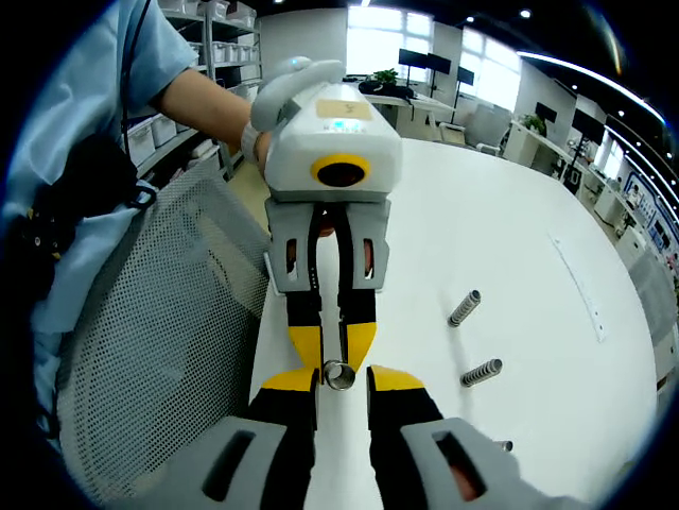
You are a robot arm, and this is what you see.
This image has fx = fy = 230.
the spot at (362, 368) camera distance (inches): 8.2
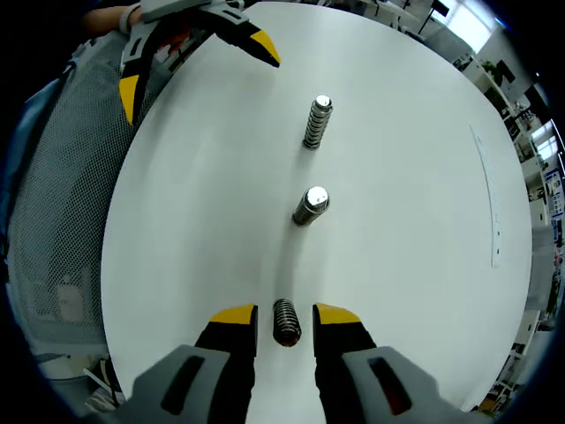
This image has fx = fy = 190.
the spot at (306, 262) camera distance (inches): 6.0
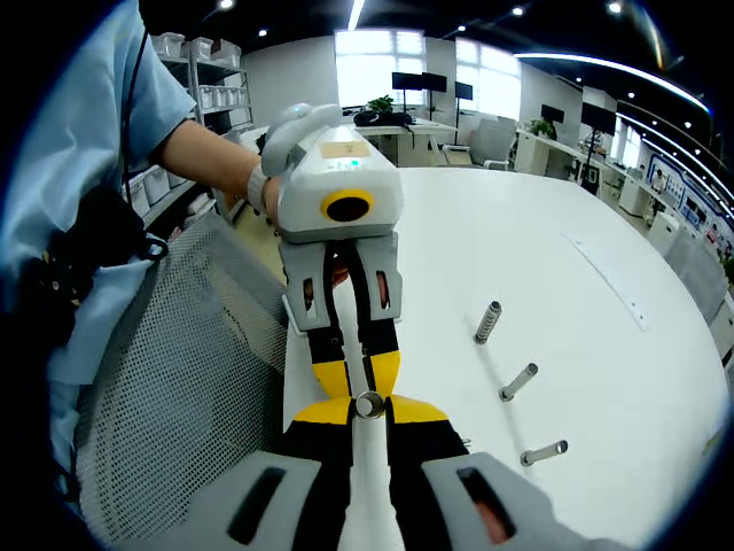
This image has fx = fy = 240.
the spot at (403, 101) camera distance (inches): 136.7
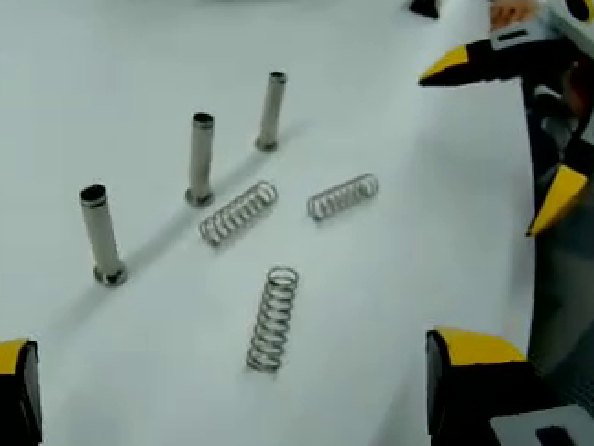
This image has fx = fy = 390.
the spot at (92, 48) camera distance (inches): 14.1
